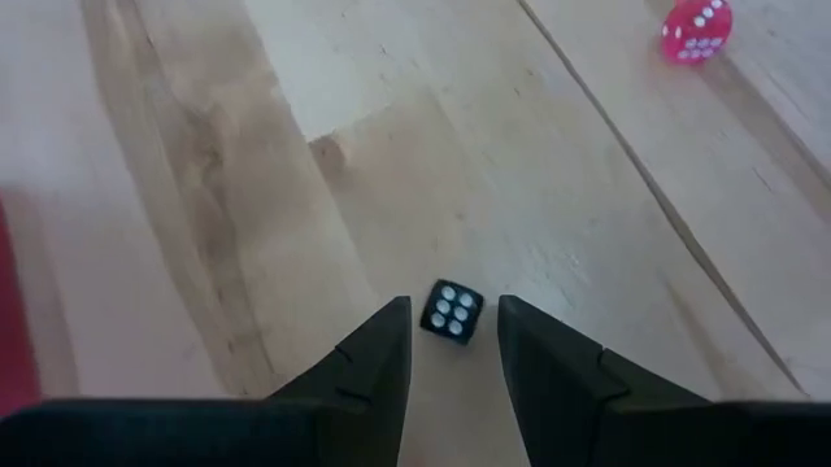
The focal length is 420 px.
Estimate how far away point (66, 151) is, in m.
0.141
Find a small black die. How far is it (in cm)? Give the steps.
Position in the image: (455, 302)
Edges: (442, 335), (462, 285)
Span in pixels = sqrt((462 - 442)^2 + (335 - 285)^2) = 54 px
True span ≈ 1.3 cm
Distance = focal length * true span / span in pixels = 420 * 1.3 / 54 = 10.1 cm
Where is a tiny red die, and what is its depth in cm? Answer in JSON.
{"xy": [696, 27], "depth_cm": 12.1}
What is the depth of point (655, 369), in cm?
10.8
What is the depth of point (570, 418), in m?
0.068
